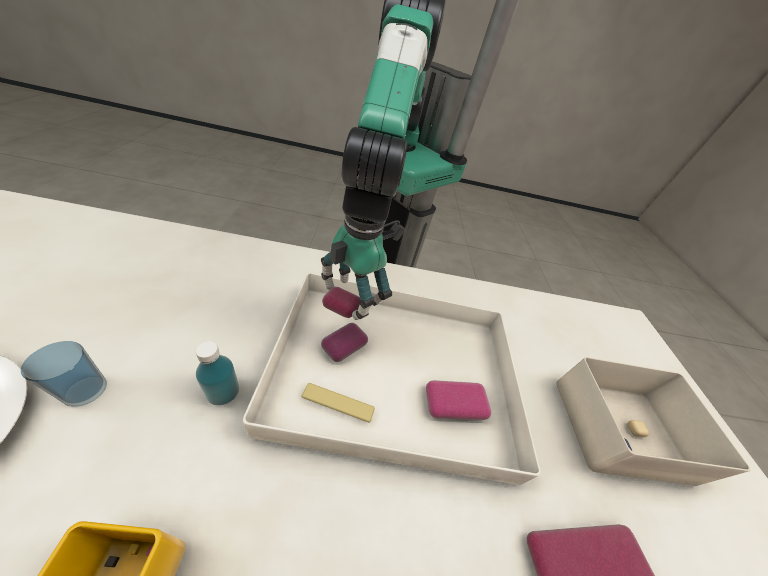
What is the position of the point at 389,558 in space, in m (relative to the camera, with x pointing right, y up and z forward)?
(0.007, -0.364, 0.403)

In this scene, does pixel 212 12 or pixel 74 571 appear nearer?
pixel 74 571

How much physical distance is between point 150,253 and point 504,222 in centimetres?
281.1

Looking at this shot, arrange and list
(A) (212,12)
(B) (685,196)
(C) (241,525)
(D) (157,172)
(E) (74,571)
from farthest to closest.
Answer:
(B) (685,196) → (A) (212,12) → (D) (157,172) → (C) (241,525) → (E) (74,571)

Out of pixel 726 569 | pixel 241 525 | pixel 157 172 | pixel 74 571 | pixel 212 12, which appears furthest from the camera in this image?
pixel 212 12

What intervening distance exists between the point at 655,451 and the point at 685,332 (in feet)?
7.555

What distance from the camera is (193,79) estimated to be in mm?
2945

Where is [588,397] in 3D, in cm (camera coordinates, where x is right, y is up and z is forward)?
(38.6, -20.7, 56.6)

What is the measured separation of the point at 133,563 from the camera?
1.159ft

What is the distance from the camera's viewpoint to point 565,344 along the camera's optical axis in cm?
75.4

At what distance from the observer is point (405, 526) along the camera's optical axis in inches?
16.98

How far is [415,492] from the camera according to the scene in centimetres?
46.4

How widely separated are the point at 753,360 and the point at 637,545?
2.764 metres

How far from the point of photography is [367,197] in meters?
0.402

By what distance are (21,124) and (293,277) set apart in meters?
3.534

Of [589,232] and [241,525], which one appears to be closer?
[241,525]

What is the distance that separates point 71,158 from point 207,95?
136.2 centimetres

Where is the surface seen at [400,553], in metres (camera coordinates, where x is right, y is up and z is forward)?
(0.023, -0.363, 0.409)

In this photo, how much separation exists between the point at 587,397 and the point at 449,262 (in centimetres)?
172.4

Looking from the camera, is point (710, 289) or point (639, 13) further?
point (710, 289)

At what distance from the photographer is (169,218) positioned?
1996mm

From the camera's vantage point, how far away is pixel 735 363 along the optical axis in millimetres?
2040

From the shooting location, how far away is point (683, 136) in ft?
9.917
